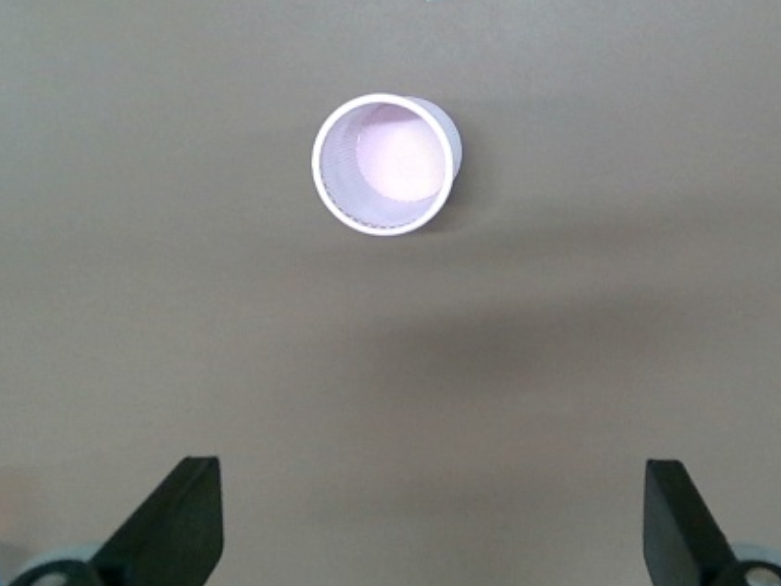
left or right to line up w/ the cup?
Confirmed: left.

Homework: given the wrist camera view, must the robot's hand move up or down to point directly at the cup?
Up from the camera's view.

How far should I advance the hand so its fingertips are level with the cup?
I'd say 385 millimeters.

